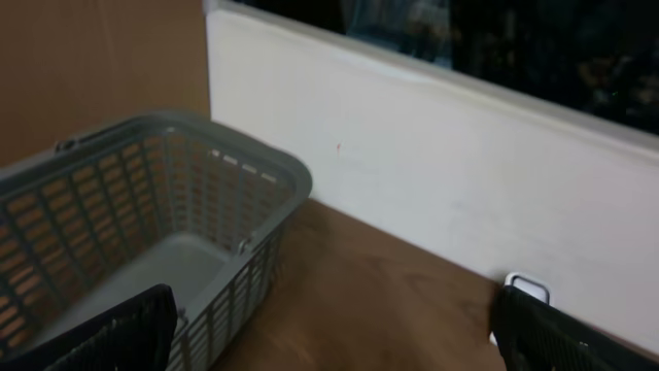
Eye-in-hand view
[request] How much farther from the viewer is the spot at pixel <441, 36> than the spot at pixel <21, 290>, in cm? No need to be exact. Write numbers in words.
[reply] Fifteen centimetres.
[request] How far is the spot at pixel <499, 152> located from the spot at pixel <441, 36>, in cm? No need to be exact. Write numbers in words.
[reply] Twenty-two centimetres.
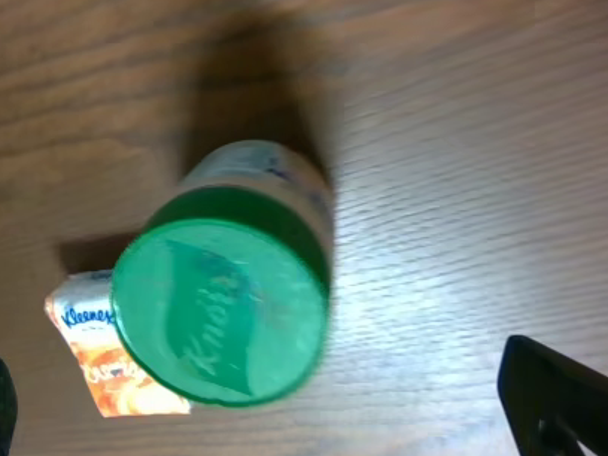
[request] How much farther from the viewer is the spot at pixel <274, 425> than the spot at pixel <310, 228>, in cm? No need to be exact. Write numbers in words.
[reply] Twelve centimetres.
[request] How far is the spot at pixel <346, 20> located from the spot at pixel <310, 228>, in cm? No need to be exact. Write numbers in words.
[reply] Eight centimetres.
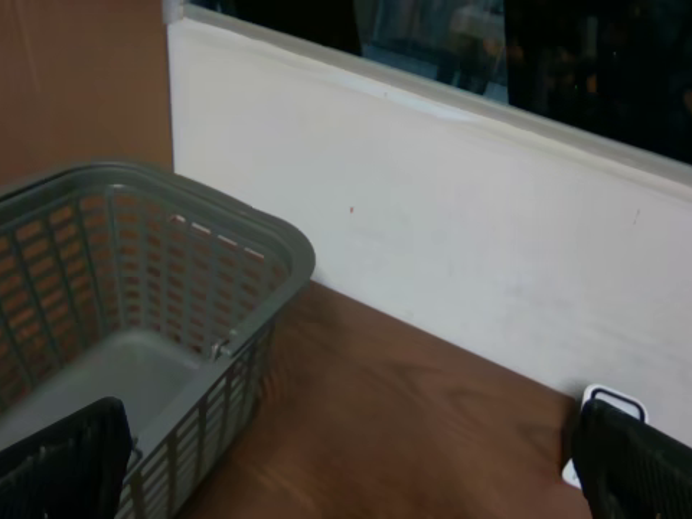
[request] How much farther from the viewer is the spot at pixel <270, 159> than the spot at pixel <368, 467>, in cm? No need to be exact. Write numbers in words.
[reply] Fifteen centimetres.
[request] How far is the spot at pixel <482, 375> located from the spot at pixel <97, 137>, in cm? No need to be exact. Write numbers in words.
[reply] Sixty-six centimetres.
